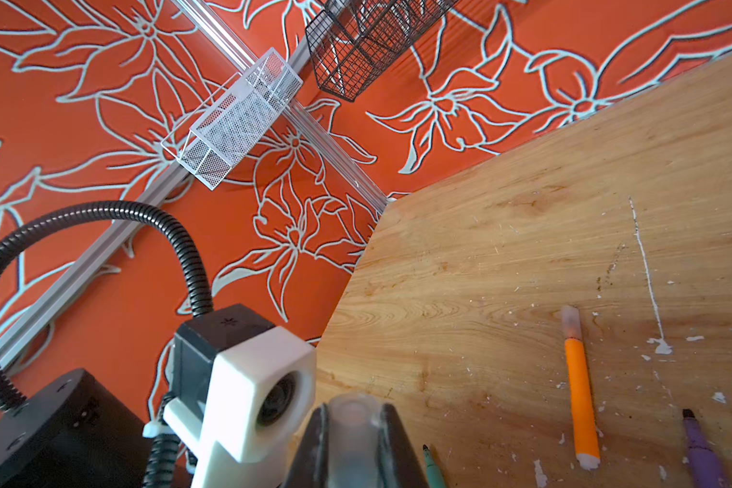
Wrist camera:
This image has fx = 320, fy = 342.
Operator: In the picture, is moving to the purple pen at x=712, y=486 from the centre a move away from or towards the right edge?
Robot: towards
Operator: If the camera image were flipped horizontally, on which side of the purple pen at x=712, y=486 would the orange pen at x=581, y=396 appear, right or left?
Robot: right
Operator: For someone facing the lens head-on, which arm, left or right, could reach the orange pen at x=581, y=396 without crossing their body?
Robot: left
